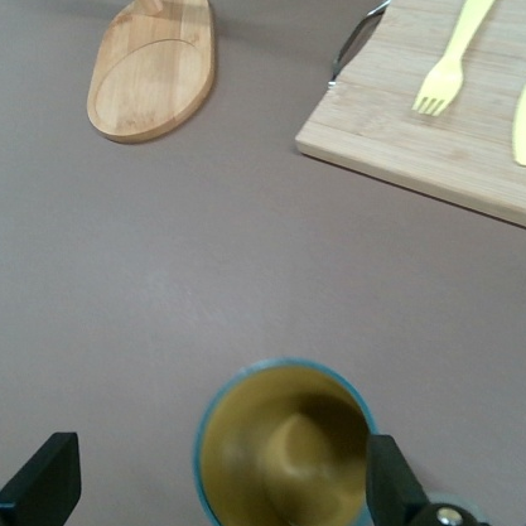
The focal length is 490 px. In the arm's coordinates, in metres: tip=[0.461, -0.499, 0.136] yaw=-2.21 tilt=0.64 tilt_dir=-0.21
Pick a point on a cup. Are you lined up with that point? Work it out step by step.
Cup: pixel (281, 461)
Going straight down, the gripper lands at: (304, 490)
Gap right in the picture ≈ -0.011 m
Gap up in the picture ≈ 0.015 m
Picture right, in the arm's axes = (cos(yaw), sin(yaw)) = (cos(-2.21), sin(-2.21)) = (-0.597, -0.803)
Picture up, in the arm's axes = (-sin(yaw), cos(yaw)) = (0.803, -0.597)
Move = gap right * picture right + gap up * picture up = -0.011 * (-0.597, -0.803) + 0.015 * (0.803, -0.597) = (0.019, 0.000) m
New position = tip + move = (0.461, -0.499) + (0.019, 0.000) = (0.480, -0.499) m
Distance to move = sqrt(0.019^2 + 0.000^2) = 0.019 m
Lined up (within 0.02 m)? 0.019 < 0.02, so yes
